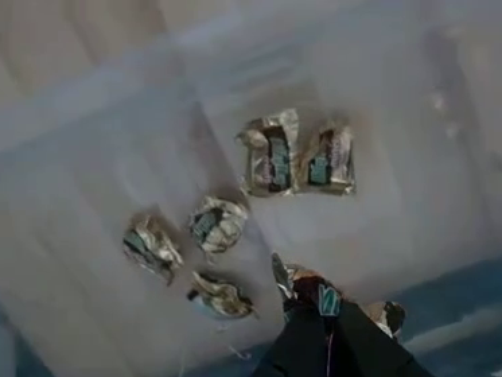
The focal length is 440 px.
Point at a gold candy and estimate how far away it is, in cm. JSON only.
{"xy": [268, 135], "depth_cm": 24.7}
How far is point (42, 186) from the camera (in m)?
0.276
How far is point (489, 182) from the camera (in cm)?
27.1
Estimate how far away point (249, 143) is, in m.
0.255
